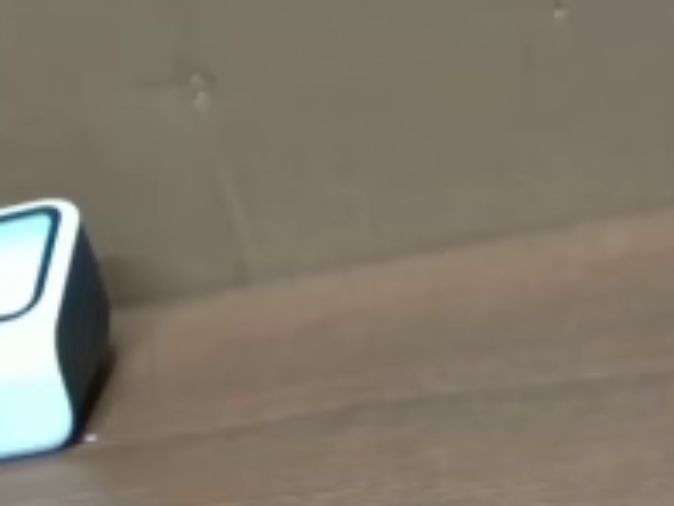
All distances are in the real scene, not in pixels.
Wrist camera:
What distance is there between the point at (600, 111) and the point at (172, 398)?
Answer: 10.4 inches
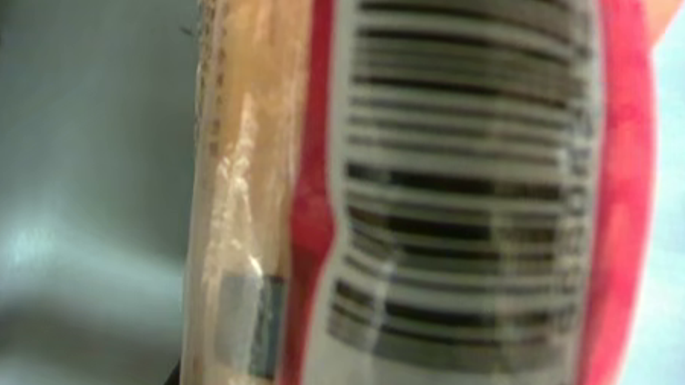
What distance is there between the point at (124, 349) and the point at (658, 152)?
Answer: 5.3 inches
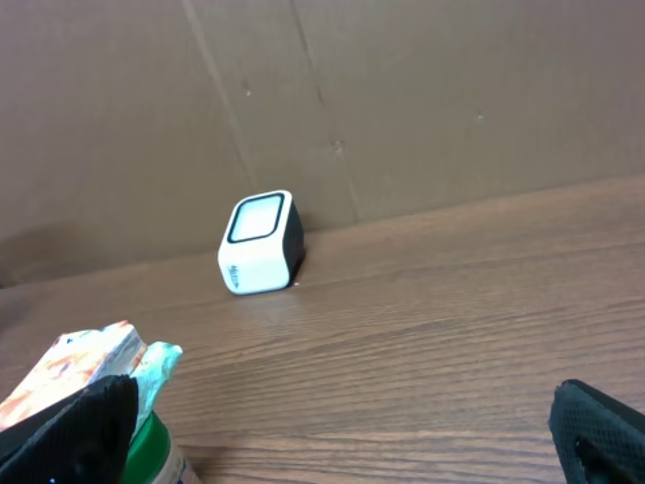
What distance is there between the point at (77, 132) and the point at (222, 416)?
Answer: 22.1 inches
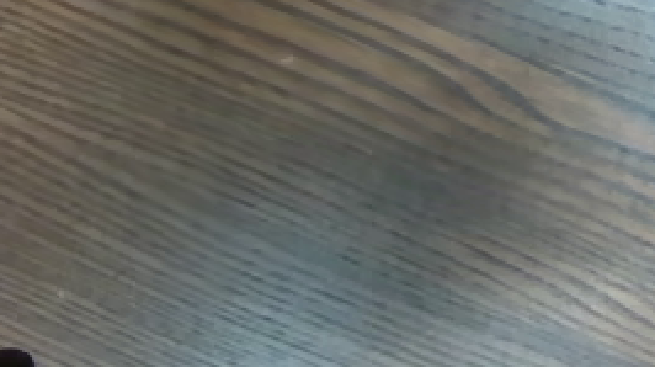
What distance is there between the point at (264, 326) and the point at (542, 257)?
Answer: 3.4 inches
